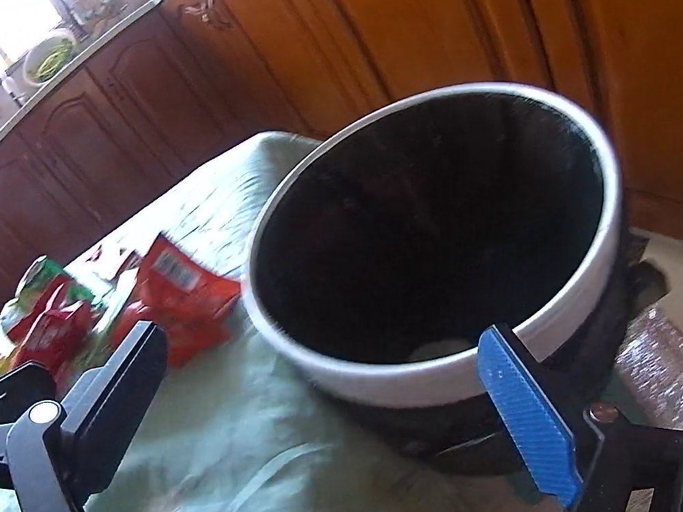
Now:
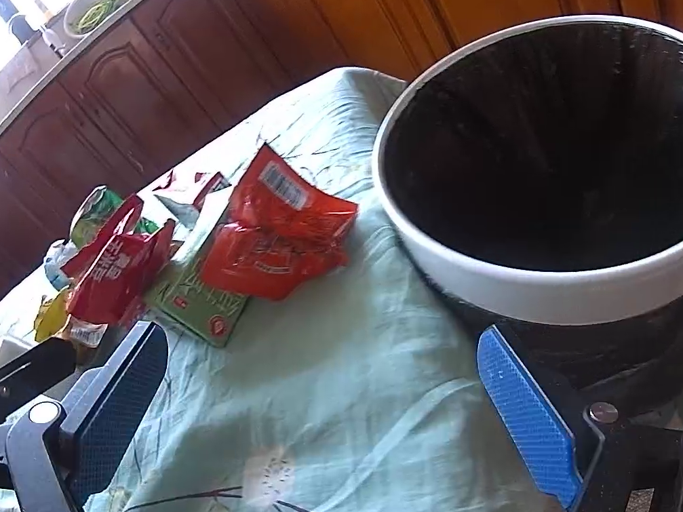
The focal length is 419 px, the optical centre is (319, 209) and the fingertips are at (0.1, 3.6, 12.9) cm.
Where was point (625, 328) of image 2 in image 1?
[459, 409]
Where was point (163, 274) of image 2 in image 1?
[86, 344]
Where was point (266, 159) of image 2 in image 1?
[161, 248]
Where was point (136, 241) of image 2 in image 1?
[60, 318]
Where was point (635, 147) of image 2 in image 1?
[524, 210]
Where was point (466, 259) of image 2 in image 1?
[309, 353]
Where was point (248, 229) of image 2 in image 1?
[146, 309]
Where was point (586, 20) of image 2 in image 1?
[470, 90]
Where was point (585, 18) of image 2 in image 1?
[469, 88]
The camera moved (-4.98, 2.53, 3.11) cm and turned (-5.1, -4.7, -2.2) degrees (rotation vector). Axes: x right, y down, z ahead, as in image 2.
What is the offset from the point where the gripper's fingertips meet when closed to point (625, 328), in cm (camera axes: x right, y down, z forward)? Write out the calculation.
In image 1: (459, 409)
Lens distortion: too large to triangulate
Depth by eye ≈ 11.8 cm
Right of the camera ≈ 11.2 cm
Down from the camera ≈ 4.3 cm
From the fingertips = (right, down, depth) - fingertips = (11.2, 4.3, 11.8) - (0.1, 3.6, 12.9) = (11.1, 0.7, -1.1) cm
Between the fingers? no
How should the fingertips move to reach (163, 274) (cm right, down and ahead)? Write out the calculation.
In image 1: (86, 344)
Lens distortion: too large to triangulate
Depth by eye ≈ 22.0 cm
Right of the camera ≈ -8.7 cm
Down from the camera ≈ 3.6 cm
From the fingertips = (right, down, depth) - fingertips = (-8.7, 3.6, 22.0) - (0.1, 3.6, 12.9) = (-8.8, 0.0, 9.1) cm
Between the fingers? no
